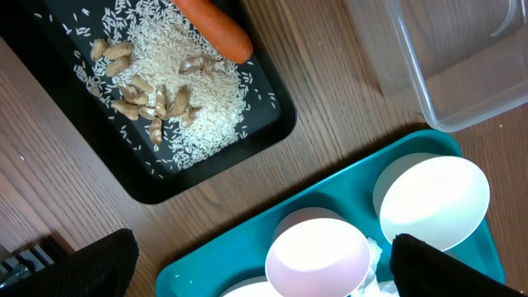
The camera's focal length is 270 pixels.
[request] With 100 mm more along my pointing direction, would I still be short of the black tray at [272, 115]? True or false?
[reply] True.
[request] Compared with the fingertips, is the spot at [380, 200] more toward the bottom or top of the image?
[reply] Top.
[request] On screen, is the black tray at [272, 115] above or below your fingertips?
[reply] Above.
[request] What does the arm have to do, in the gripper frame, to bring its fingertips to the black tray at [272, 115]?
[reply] 9 mm right; 23 mm down; 206 mm forward.
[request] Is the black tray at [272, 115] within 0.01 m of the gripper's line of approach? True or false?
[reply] False.
